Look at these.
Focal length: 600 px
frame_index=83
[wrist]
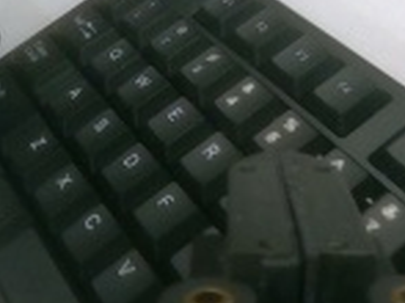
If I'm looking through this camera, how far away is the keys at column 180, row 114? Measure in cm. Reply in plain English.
The keys at column 180, row 114 appears at a camera distance of 17.8 cm.
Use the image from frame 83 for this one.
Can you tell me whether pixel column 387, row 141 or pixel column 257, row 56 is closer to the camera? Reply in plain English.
Weighing pixel column 387, row 141 against pixel column 257, row 56 for camera distance, the nearer is pixel column 387, row 141.
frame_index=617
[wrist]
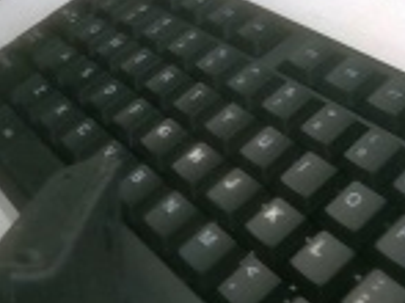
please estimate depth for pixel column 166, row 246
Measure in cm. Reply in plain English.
The depth of pixel column 166, row 246 is 18.4 cm.
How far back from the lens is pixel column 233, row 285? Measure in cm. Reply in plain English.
The z-distance from the camera to pixel column 233, row 285 is 16.6 cm.
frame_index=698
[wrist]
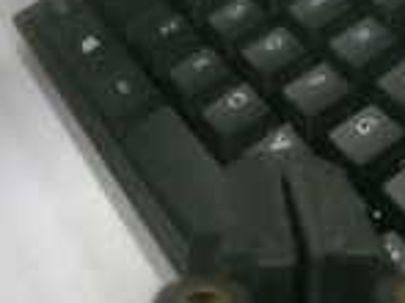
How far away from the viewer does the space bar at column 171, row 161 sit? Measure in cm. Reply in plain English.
Looking through the camera, the space bar at column 171, row 161 is about 15.3 cm away.
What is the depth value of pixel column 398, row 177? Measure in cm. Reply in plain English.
The camera is separated from pixel column 398, row 177 by 13.1 cm.
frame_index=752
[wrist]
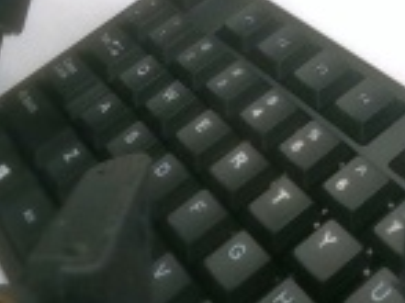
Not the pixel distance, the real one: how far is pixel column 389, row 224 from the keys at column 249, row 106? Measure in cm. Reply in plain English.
The direct distance between pixel column 389, row 224 and the keys at column 249, row 106 works out to 6.0 cm.
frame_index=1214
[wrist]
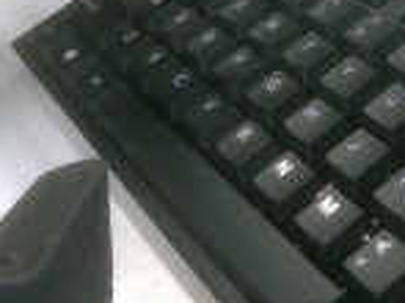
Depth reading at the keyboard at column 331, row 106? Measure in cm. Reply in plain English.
The camera sees the keyboard at column 331, row 106 at a depth of 18.4 cm.
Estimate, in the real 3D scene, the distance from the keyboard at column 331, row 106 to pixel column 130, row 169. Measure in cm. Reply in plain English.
The 3D distance between the keyboard at column 331, row 106 and pixel column 130, row 169 comes to 6.7 cm.
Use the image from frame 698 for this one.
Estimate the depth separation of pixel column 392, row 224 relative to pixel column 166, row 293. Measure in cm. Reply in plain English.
Measured from the camera, pixel column 392, row 224 sits behind pixel column 166, row 293 by 6.1 cm.
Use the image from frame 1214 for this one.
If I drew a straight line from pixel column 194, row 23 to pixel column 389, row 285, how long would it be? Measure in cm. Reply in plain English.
Measured in 3D, the distance from pixel column 194, row 23 to pixel column 389, row 285 is 12.6 cm.
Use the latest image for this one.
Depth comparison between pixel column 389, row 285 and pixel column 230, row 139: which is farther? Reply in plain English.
As for pixel column 389, row 285 and pixel column 230, row 139, the farther away is pixel column 230, row 139.
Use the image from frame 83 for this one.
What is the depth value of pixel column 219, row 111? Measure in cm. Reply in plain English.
Relative to the camera, pixel column 219, row 111 sits at a depth of 17.4 cm.
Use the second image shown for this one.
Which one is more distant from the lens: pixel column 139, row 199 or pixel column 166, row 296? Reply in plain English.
Of pixel column 139, row 199 and pixel column 166, row 296, the more distant from the viewpoint is pixel column 139, row 199.
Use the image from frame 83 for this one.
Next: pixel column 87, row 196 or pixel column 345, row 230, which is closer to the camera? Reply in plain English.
Between pixel column 87, row 196 and pixel column 345, row 230, the one closer to the camera is pixel column 345, row 230.
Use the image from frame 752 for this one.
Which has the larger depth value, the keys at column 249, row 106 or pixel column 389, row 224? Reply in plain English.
Comparing the keys at column 249, row 106 with pixel column 389, row 224, the object at greater depth is the keys at column 249, row 106.
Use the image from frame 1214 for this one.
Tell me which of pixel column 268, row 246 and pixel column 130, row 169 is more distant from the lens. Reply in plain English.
Of pixel column 268, row 246 and pixel column 130, row 169, the one sitting further away is pixel column 130, row 169.
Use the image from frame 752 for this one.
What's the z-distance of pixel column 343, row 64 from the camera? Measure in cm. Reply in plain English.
Pixel column 343, row 64 lies at roughly 18.6 cm from the camera.
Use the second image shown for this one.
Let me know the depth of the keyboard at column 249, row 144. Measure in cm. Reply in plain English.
The keyboard at column 249, row 144 sits 19.8 cm from the camera.
